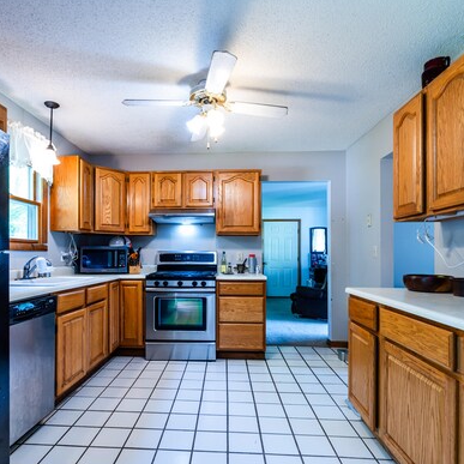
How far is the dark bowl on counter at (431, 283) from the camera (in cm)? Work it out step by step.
Edges: (402, 282), (453, 284)
Physical span ≈ 30.8 cm
Apparent span = √((453 - 402)² + (284 - 282)²) = 51 px
Focal length ≈ 310 px
Depth = focal length × physical span / apparent span = 310 × 30.8 / 51 = 187.2 cm
